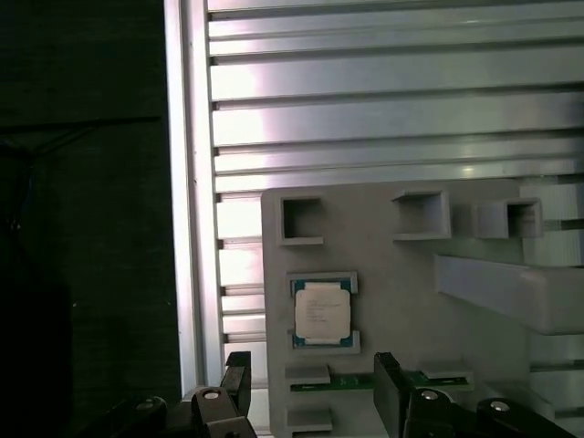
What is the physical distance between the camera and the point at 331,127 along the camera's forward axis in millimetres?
312

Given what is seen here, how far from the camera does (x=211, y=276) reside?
0.309 metres

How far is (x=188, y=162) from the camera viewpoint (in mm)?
312

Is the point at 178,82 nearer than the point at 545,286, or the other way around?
the point at 545,286

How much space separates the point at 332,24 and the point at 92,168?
3.553 feet

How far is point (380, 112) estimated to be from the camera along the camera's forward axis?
1.024 ft

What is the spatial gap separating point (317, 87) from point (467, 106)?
5.18 inches

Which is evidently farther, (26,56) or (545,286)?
(26,56)

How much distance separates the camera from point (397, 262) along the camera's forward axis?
30.1cm

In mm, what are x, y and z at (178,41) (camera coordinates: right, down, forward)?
(-97, -158, 312)

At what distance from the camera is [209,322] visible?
1.010ft

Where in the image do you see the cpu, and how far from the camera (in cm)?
(321, 313), 28.5 cm

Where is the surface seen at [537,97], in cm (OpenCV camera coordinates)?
(21.5, -10.9, 31.1)

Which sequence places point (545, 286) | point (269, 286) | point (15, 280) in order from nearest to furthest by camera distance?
1. point (545, 286)
2. point (269, 286)
3. point (15, 280)

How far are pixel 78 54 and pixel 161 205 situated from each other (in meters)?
0.576

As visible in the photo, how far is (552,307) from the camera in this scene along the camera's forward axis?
0.161 meters

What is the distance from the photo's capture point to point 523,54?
312mm

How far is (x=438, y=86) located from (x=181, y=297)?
0.941 ft
